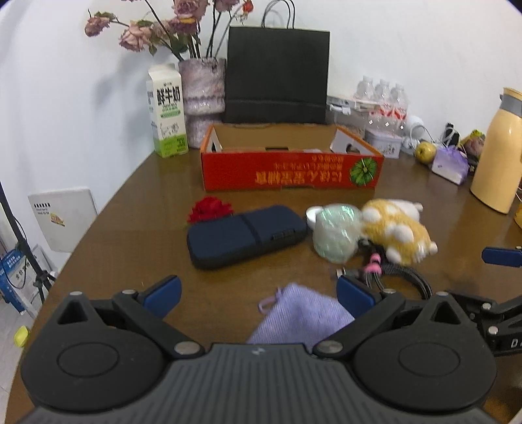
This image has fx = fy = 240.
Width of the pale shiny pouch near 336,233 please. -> Roughly 5.4 centimetres
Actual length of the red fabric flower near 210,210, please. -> Roughly 5.3 centimetres
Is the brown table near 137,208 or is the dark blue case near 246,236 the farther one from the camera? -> The brown table
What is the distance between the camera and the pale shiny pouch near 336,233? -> Roughly 25.0 centimetres
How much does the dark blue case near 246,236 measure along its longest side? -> Roughly 13.9 centimetres
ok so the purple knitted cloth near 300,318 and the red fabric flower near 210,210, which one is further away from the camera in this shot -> The red fabric flower
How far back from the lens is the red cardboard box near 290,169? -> Roughly 39.7 centimetres
